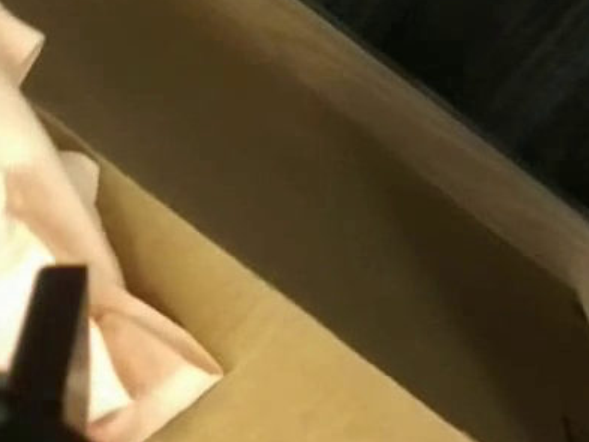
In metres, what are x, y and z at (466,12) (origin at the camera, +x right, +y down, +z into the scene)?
(0.204, -0.251, 1.332)

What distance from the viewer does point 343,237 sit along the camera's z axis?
463mm

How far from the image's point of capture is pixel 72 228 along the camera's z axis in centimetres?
34.7

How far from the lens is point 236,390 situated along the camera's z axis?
396 millimetres

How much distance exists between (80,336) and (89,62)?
11.87 inches

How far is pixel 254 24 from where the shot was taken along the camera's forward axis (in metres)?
0.618

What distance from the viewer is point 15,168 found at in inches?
13.07

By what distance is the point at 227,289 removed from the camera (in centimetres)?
38.1

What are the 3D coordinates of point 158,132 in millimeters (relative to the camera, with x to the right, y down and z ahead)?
(-53, -34, 416)

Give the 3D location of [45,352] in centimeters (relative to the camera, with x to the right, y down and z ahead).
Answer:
(-3.0, 1.6, 12.9)

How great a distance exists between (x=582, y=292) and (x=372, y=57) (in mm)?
182

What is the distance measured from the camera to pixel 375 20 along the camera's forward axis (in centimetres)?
134.5

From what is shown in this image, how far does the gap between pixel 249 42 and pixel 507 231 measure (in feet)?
0.601

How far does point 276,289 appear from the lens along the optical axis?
1.247 ft

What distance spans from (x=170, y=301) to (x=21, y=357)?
0.257 meters

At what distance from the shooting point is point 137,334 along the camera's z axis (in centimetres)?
36.6

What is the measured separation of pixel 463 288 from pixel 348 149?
102 mm

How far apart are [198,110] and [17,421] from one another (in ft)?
1.180
